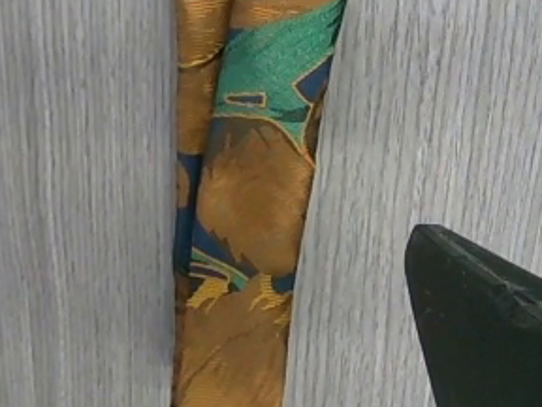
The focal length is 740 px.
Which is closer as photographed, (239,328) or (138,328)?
(239,328)

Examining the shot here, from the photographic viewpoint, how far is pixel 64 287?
22.8cm

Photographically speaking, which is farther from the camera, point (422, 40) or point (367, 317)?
point (367, 317)

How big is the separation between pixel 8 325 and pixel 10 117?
6.9 centimetres

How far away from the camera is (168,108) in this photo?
0.677ft

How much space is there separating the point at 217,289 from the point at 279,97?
54mm

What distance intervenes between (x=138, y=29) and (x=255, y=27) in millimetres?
35

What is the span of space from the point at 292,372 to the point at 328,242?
0.047 meters

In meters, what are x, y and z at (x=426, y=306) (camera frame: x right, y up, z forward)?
(0.029, -0.019, 0.145)

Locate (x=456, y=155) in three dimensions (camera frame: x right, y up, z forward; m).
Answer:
(0.052, 0.014, 0.213)

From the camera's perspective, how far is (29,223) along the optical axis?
0.219 m

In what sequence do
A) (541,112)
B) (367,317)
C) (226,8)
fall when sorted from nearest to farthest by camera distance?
(226,8), (541,112), (367,317)

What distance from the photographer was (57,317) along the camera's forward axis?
232 millimetres

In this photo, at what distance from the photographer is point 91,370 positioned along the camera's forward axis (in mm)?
240

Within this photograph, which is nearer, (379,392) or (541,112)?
(541,112)

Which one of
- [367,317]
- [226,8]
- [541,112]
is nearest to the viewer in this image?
[226,8]

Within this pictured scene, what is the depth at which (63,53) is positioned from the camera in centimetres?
19.9

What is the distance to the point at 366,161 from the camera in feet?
0.699

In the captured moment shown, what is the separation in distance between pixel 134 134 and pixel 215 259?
4.3 cm

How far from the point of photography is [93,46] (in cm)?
19.9

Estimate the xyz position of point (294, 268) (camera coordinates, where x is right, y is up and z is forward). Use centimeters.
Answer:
(0.6, -1.8, 20.6)

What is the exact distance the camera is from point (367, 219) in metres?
0.220

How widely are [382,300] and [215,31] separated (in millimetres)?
98
